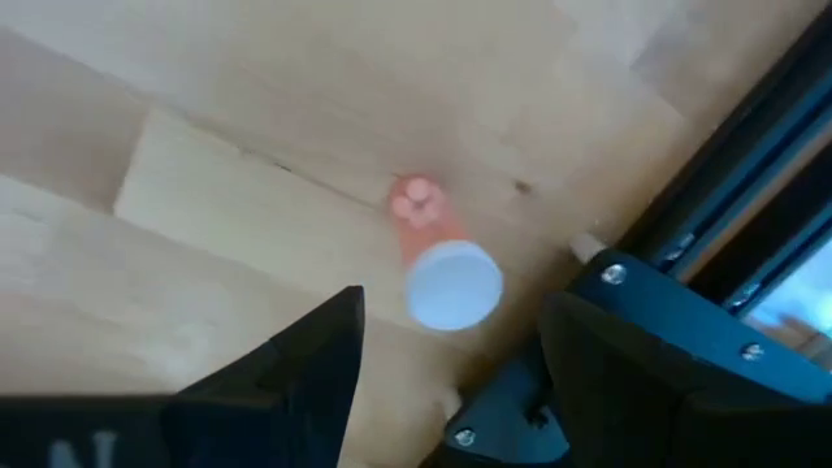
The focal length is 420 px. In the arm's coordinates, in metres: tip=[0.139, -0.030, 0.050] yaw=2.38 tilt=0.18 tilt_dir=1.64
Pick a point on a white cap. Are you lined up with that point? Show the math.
White cap: pixel (436, 265)
Spot straight below the gripper: (452, 291)
Error right in the picture ≈ -0.005 m
Error up in the picture ≈ 0.008 m
Picture right, in the arm's axes = (cos(yaw), sin(yaw)) = (cos(2.38), sin(2.38)) = (-0.724, 0.690)
Picture up, in the arm's axes = (-sin(yaw), cos(yaw)) = (-0.690, -0.724)
Move = error right * picture right + error up * picture up = -0.005 * (-0.724, 0.690) + 0.008 * (-0.690, -0.724) = (-0.002, -0.009) m
New position = tip + move = (0.139, -0.030) + (-0.002, -0.009) = (0.137, -0.039) m
Length of the move = sqrt((-0.002)^2 + (-0.009)^2) = 0.009 m
Lined up (within 0.02 m)? 0.009 < 0.02, so yes
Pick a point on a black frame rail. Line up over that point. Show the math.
Black frame rail: pixel (728, 195)
Spot straight below the gripper: (452, 291)
Error right in the picture ≈ 0.127 m
Error up in the picture ≈ 0.002 m
Picture right, in the arm's axes = (cos(yaw), sin(yaw)) = (cos(2.38), sin(2.38)) = (-0.724, 0.690)
Picture up, in the arm's axes = (-sin(yaw), cos(yaw)) = (-0.690, -0.724)
Move = error right * picture right + error up * picture up = 0.127 * (-0.724, 0.690) + 0.002 * (-0.690, -0.724) = (-0.093, 0.086) m
New position = tip + move = (0.139, -0.030) + (-0.093, 0.086) = (0.046, 0.056) m
Length of the move = sqrt((-0.093)^2 + 0.086^2) = 0.127 m
Lined up already (within 0.02 m)? 0.127 >= 0.02, so no
